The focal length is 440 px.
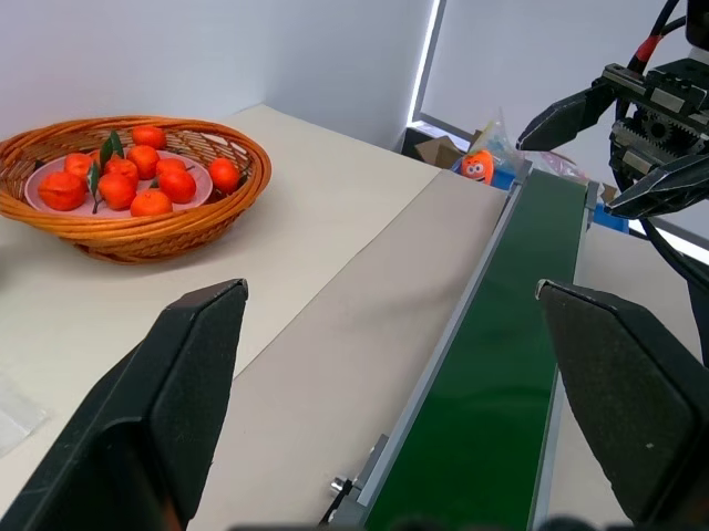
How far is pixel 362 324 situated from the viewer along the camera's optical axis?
1.393 ft

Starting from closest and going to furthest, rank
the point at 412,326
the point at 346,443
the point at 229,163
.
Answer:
1. the point at 346,443
2. the point at 412,326
3. the point at 229,163

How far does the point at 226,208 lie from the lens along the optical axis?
1.396ft

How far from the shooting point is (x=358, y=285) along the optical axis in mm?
468

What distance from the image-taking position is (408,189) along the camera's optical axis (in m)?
0.659

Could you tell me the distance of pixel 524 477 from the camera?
21.9 centimetres

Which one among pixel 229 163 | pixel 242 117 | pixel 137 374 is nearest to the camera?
pixel 137 374

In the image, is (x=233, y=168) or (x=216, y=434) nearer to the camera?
(x=216, y=434)

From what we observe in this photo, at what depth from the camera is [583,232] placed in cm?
46.2

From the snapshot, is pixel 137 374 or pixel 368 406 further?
pixel 368 406

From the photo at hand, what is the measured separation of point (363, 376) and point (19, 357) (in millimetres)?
279

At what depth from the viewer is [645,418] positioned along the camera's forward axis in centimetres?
6.8

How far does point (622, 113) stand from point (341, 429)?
284mm

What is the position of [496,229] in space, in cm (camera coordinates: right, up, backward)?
(14.7, 4.0, -44.7)

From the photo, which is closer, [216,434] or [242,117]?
[216,434]

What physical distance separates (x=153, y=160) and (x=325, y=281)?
254 millimetres

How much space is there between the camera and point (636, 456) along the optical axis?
0.228ft

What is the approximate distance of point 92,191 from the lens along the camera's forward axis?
45.5 centimetres

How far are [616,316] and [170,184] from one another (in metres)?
0.485

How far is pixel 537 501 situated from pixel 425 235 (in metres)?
0.390

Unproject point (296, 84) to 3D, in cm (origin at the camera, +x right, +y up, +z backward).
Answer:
(-12.0, 38.7, -91.0)

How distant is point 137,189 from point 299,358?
0.940ft

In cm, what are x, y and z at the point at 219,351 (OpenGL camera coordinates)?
(-2.6, -1.6, -8.5)
